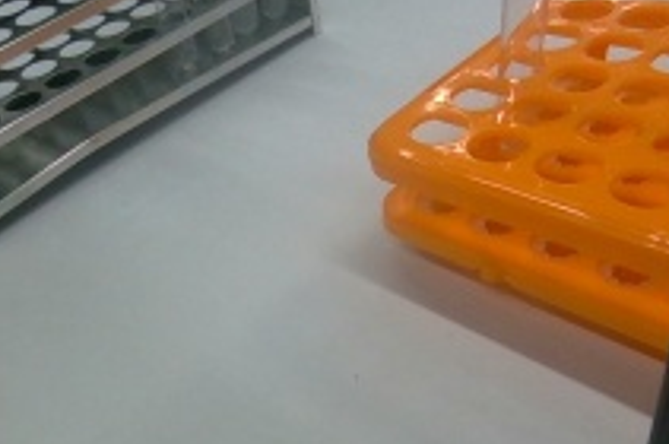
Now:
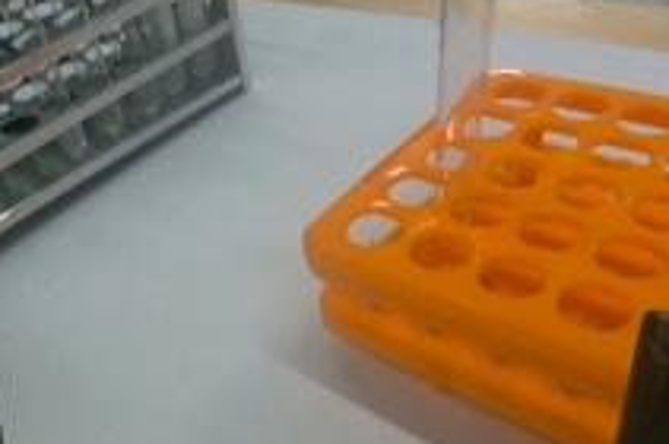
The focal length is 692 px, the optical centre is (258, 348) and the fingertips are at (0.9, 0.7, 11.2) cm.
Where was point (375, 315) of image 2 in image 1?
[436, 218]
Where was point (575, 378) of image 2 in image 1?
[631, 257]
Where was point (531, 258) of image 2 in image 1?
[588, 150]
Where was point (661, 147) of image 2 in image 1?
out of view
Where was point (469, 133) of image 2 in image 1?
[533, 48]
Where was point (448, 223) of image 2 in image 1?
[510, 124]
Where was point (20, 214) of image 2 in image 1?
[99, 142]
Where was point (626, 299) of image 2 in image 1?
out of view
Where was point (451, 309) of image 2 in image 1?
[509, 197]
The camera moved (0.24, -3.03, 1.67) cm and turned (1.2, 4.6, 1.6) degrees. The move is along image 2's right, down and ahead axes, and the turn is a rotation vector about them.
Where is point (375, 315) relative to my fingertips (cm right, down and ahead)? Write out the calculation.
In image 1: (436, 218)
Lens distortion: small
Corrected for the turn = (436, 218) rotated by (-1.2, -4.6, -1.6) degrees = (374, 231)
Parallax in y = 231 - 315 = -84 px
Pixels from centre = 231 - 348 = -117 px
Depth = (focal length * move down - pixels from centre * move ahead) / parallax = (692 * (-3.03) - (-117) * 1.67) / (-84) = (-2096.76 - (-195.39)) / (-84) = -1901.37 / (-84) = 22.6 cm
Right of the camera = (x - centre x) * depth / focal length = (375 - 258) * 22.6 / 692 = 3.8 cm
Down from the camera = (y - centre y) * depth / focal length = (315 - 348) * 22.6 / 692 = -1.1 cm
Offset = (right, down, depth) - fingertips = (3.8, -1.1, 22.6) - (0.9, 0.7, 11.2) = (2.9, -1.8, 11.4) cm
If I closed now, would that point be between the fingertips? no
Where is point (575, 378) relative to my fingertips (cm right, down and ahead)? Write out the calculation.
In image 1: (631, 257)
Lens distortion: small
Corrected for the turn = (631, 257) rotated by (-1.2, -4.6, -1.6) degrees = (559, 266)
Parallax in y = 266 - 378 = -112 px
Pixels from centre = 266 - 348 = -82 px
Depth = (focal length * move down - pixels from centre * move ahead) / parallax = (692 * (-3.03) - (-82) * 1.67) / (-112) = (-2096.76 - (-136.94)) / (-112) = -1959.82 / (-112) = 17.5 cm
Right of the camera = (x - centre x) * depth / focal length = (575 - 258) * 17.5 / 692 = 8.0 cm
Down from the camera = (y - centre y) * depth / focal length = (378 - 348) * 17.5 / 692 = 0.8 cm
Offset = (right, down, depth) - fingertips = (8.0, 0.8, 17.5) - (0.9, 0.7, 11.2) = (7.1, 0.1, 6.3) cm
If I closed now, would that point be between the fingertips? no
